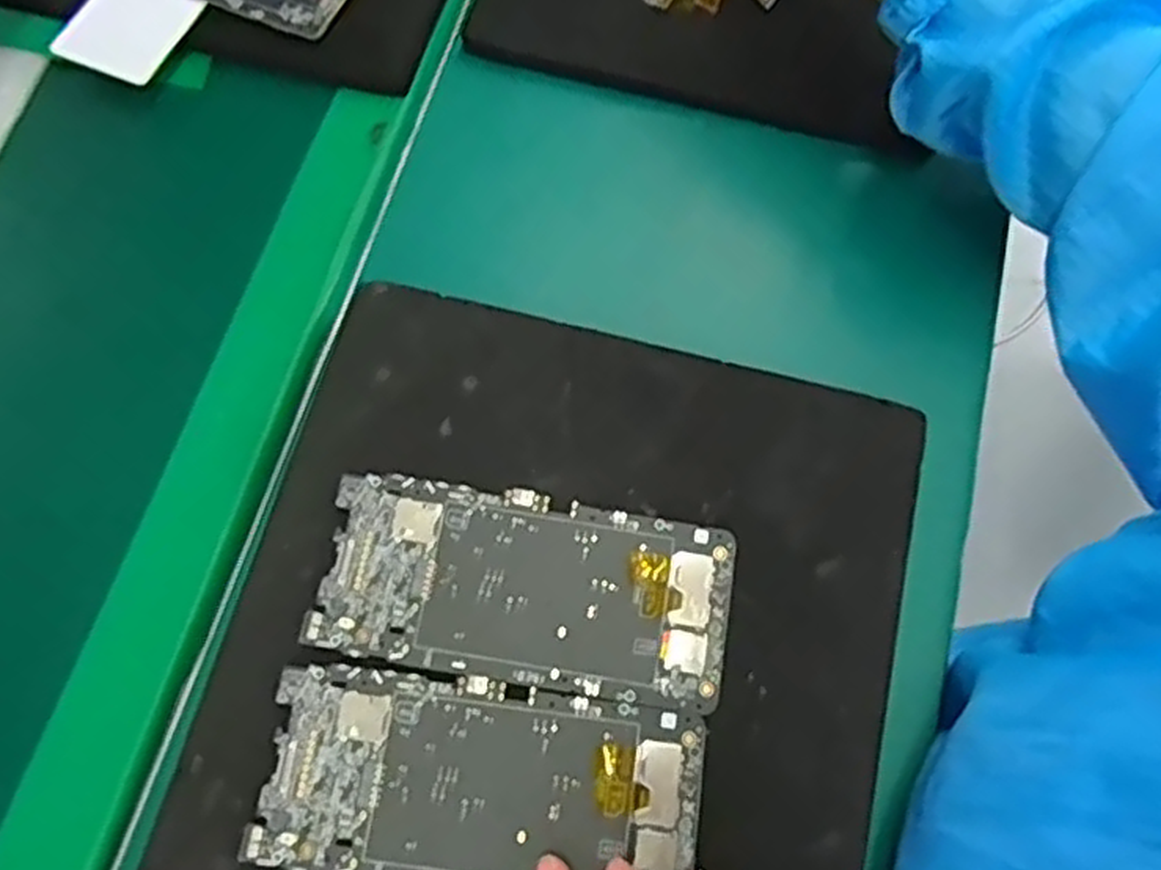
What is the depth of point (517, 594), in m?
0.33
